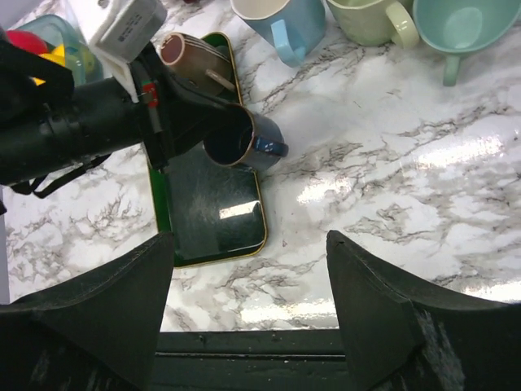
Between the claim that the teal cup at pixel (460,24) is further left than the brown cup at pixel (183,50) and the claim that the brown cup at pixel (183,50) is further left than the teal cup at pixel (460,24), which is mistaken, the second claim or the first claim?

the first claim

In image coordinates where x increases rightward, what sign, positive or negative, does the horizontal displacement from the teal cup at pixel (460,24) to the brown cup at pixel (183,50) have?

negative

